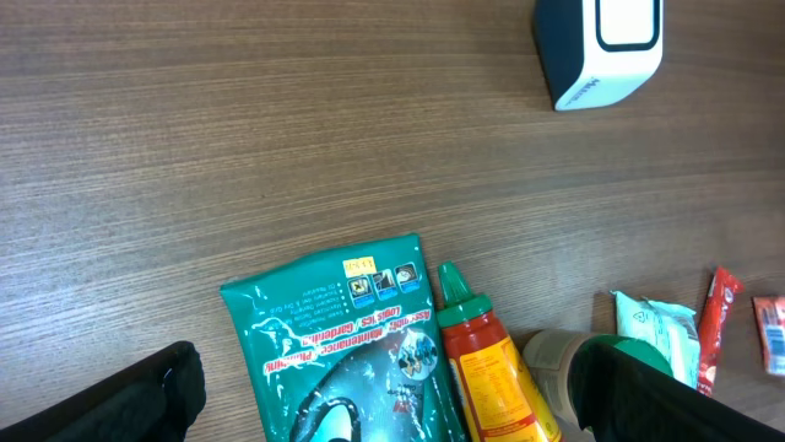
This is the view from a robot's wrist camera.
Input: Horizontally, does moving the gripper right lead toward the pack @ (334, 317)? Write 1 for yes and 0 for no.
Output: 0
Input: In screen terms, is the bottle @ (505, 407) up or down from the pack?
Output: Down
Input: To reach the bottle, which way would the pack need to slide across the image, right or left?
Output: Right
